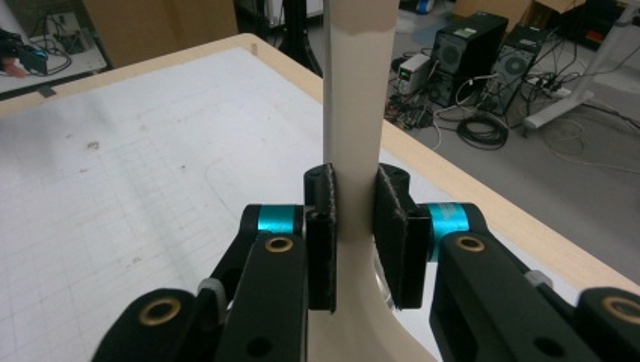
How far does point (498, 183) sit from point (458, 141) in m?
0.28

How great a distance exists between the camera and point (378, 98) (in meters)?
0.09

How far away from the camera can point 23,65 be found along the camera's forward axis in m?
0.44

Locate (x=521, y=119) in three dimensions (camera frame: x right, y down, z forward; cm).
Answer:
(101.1, -30.3, 163.5)

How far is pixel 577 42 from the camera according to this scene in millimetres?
2258

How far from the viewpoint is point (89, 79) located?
2.091ft

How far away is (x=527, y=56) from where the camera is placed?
4.696ft

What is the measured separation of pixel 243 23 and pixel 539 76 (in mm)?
1818

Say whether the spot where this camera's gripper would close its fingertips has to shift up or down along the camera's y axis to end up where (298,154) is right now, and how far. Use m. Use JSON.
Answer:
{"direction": "up", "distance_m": 0.044}

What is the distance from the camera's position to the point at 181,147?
48.5cm

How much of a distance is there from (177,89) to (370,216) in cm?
58.9

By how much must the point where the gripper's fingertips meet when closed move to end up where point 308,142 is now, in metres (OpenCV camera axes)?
(-0.025, -0.063, 0.378)

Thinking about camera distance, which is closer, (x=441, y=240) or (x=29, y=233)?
(x=441, y=240)

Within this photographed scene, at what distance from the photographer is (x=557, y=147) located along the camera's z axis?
1491 mm

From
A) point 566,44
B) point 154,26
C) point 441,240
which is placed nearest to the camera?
point 441,240

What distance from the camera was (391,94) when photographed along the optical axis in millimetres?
1779

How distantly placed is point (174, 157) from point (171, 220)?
0.12m

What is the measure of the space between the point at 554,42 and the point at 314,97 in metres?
2.43

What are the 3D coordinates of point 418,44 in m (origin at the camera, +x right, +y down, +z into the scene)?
(0.672, -0.923, 2.219)

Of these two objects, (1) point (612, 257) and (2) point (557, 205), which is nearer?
(1) point (612, 257)

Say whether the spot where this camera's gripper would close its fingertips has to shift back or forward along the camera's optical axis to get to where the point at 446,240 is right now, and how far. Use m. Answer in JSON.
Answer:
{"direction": "back", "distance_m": 0.044}

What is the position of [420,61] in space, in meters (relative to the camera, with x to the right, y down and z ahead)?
(0.525, -0.623, 1.707)

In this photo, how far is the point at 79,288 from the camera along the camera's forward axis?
0.33m

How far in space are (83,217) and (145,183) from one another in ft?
0.26

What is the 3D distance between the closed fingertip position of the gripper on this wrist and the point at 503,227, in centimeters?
34.5

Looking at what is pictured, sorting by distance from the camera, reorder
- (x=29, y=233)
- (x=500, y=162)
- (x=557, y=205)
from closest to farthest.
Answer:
(x=29, y=233)
(x=557, y=205)
(x=500, y=162)
